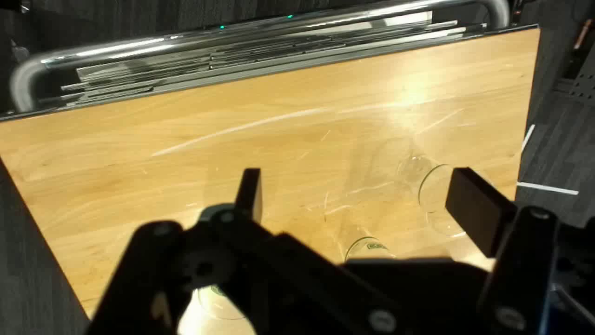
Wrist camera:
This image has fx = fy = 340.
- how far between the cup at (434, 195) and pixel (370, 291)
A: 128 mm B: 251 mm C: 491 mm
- C
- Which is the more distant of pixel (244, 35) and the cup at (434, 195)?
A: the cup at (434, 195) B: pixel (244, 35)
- A
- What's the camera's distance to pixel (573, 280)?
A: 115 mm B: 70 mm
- A
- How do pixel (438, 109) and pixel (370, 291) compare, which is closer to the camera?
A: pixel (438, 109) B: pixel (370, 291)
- B
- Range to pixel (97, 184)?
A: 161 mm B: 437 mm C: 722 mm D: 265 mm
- B
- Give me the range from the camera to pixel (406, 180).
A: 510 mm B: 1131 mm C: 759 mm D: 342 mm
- A
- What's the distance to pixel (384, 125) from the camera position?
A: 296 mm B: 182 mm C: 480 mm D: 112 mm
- C
